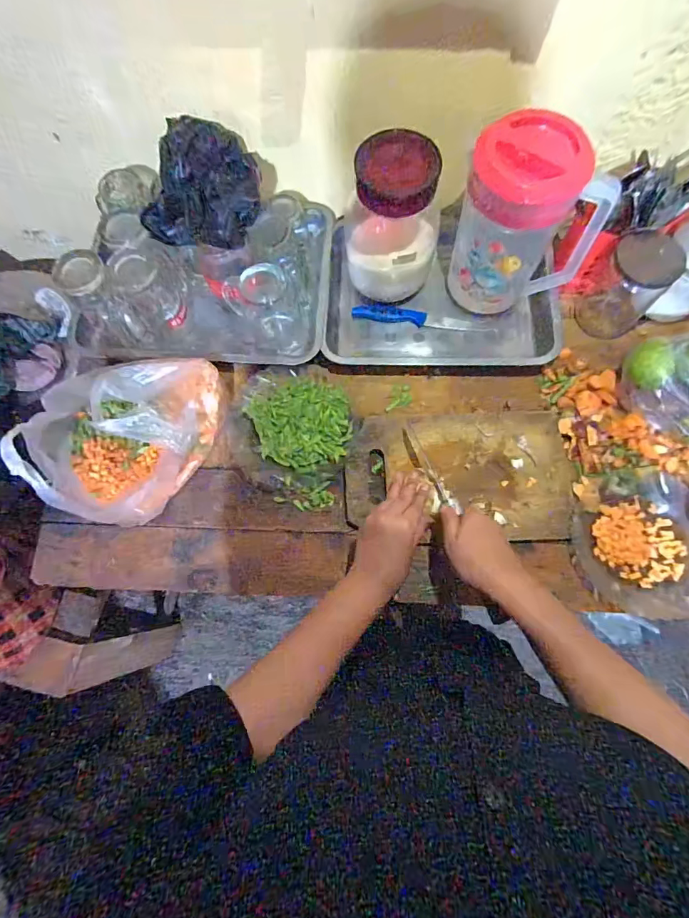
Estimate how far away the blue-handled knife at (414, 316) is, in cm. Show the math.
Edge pixels: (351, 310), (495, 328)
Physical size parallel to the image plane ≈ 22.7 cm
Apparent size = √((495 − 351)² + (328 − 310)²) = 145 px
Focal length ≈ 440 px
Distance from the camera = focal length × physical size ÷ apparent size = 440 × 22.7 ÷ 145 = 68.9 cm
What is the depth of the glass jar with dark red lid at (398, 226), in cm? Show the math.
Edge pixels: (397, 129), (386, 304)
Physical size parallel to the image plane ≈ 23.7 cm
Apparent size = √((397 − 386)² + (304 − 129)²) = 175 px
Distance from the camera = focal length × physical size ÷ apparent size = 440 × 23.7 ÷ 175 = 59.6 cm
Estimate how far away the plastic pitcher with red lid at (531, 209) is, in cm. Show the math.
Edge pixels: (509, 113), (509, 309)
Physical size parallel to the image plane ≈ 25.7 cm
Apparent size = 309 − 113 = 196 px
Distance from the camera = focal length × physical size ÷ apparent size = 440 × 25.7 ÷ 196 = 57.7 cm
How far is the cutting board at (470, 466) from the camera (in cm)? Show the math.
Edge pixels: (344, 475), (571, 475)
Physical size parallel to the image plane ≈ 30.8 cm
Apparent size = 571 − 344 = 227 px
Distance from the camera = focal length × physical size ÷ apparent size = 440 × 30.8 ÷ 227 = 59.7 cm
